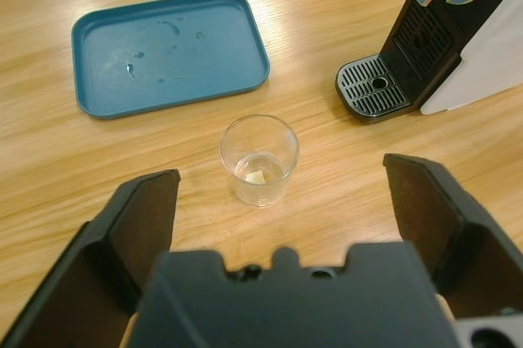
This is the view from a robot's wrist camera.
Is it the worktop or the blue tray that's farther from the camera?
Answer:
blue tray
what length is the blue tray
I need it in mm. Number only.
Answer:
243
